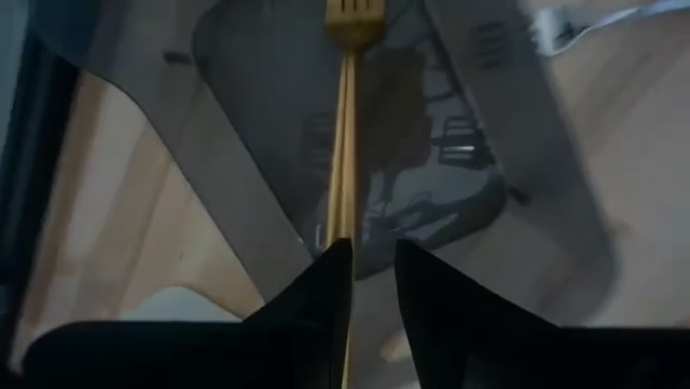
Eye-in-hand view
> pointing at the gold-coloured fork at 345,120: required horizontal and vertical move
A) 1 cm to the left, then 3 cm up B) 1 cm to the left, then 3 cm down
A) 1 cm to the left, then 3 cm up
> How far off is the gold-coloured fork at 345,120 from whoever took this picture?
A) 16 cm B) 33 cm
A) 16 cm
